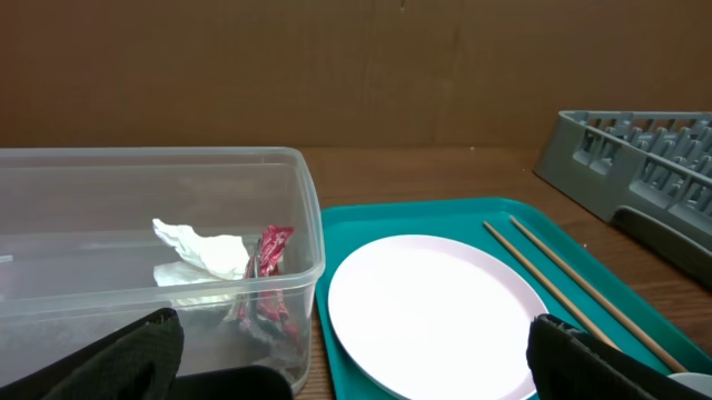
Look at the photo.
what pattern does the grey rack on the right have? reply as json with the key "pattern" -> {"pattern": "slotted"}
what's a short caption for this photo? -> tabletop with a tray, tub and rack
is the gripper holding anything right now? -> no, it looks empty
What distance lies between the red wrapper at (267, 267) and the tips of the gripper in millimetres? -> about 213 mm
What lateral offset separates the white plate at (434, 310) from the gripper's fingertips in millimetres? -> 68 mm right
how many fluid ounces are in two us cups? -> two us cups is 16 fluid ounces.
